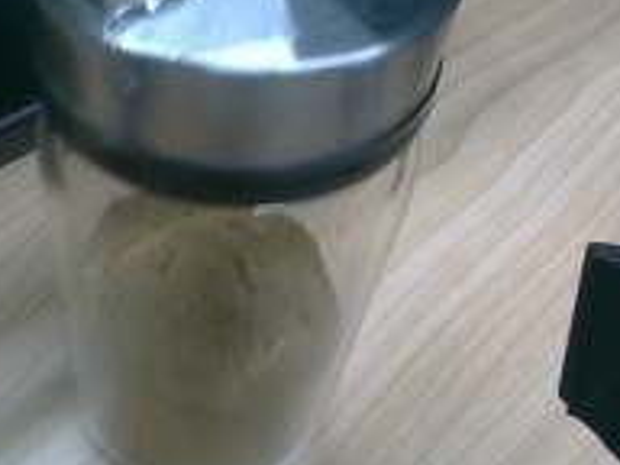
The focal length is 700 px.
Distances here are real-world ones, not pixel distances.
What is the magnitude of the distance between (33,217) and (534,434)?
0.129 m

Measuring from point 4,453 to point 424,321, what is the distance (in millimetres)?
102

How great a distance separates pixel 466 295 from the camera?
0.619 feet

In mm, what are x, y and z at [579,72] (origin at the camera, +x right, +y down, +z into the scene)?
(92, -56, 266)

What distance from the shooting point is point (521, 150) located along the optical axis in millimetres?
231

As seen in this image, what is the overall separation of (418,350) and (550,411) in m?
0.031

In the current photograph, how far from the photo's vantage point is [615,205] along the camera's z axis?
0.728 feet

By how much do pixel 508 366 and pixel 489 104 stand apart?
100 millimetres

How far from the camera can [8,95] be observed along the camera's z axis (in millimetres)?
179

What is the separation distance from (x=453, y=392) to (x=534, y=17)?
175 mm

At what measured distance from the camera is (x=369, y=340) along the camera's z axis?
173 mm

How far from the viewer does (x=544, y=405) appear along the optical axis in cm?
17.2

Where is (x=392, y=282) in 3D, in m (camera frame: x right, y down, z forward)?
(0.020, 0.013, 0.186)

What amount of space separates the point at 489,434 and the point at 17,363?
105mm

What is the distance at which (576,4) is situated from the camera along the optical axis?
29.9cm

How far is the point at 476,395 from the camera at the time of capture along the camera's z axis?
17.0 centimetres

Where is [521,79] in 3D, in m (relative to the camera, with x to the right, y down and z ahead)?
(0.070, -0.053, 0.257)

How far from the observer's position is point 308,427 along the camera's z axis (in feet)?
0.469
